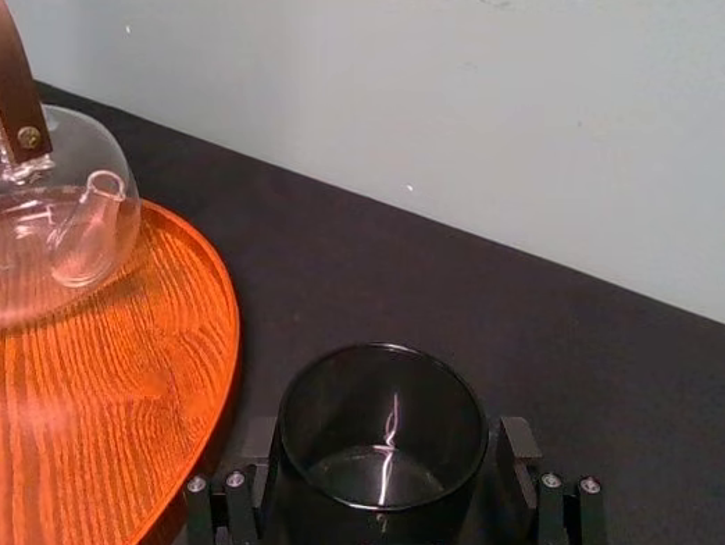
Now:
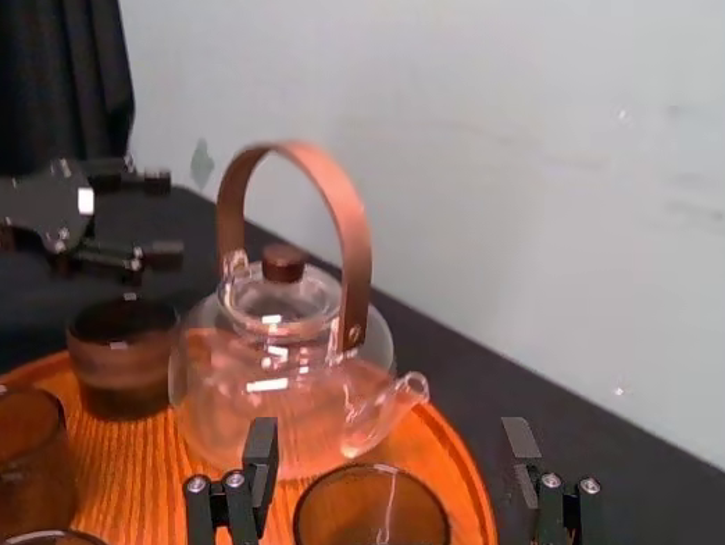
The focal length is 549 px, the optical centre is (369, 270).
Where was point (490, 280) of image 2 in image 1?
[270, 90]
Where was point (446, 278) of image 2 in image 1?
[227, 99]
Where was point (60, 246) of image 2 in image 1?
out of view
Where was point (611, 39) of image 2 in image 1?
out of view
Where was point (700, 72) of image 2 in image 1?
out of view
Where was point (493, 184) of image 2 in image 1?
out of view
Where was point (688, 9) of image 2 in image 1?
out of view
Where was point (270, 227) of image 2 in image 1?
[37, 77]
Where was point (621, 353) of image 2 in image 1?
[404, 146]
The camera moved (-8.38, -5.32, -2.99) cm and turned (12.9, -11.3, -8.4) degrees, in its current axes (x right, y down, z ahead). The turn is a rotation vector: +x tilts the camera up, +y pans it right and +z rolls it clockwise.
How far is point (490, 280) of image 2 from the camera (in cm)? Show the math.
Same point in image 1: (270, 90)
Lens distortion: small
With the camera's turn undone = (270, 90) rotated by (-12.9, 11.3, 8.4) degrees = (398, 217)
Parallax in x = 398 - 490 = -92 px
Pixels from centre = 398 - 369 = 29 px
Depth = (focal length * move right - pixels from centre * move ahead) / parallax = (549 * (-8.38) - 29 * (-2.99)) / (-92) = (-4600.62 - (-86.71)) / (-92) = -4513.91 / (-92) = 49.1 cm
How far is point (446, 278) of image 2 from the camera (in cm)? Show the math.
Same point in image 1: (227, 99)
Lens distortion: small
With the camera's turn undone = (227, 99) rotated by (-12.9, 11.3, 8.4) degrees = (358, 221)
Parallax in x = 358 - 446 = -88 px
Pixels from centre = 358 - 369 = -11 px
Depth = (focal length * move right - pixels from centre * move ahead) / parallax = (549 * (-8.38) - (-11) * (-2.99)) / (-88) = (-4600.62 - 32.89) / (-88) = -4633.51 / (-88) = 52.7 cm
